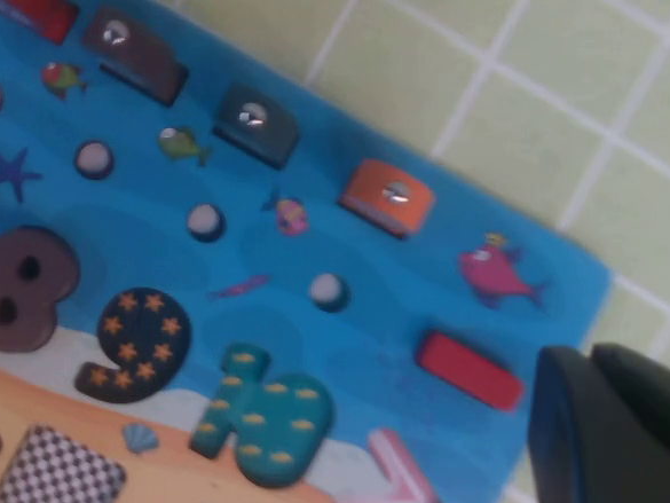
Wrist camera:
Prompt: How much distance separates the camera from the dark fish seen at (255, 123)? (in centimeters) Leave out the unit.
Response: 19.6

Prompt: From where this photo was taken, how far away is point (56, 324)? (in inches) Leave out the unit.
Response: 8.9

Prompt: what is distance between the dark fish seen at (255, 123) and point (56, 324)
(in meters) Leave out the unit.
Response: 0.096

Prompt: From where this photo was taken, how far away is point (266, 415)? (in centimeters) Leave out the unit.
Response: 23.0

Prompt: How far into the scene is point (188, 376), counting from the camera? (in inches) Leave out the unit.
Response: 9.0

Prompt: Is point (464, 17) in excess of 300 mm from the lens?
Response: Nope.

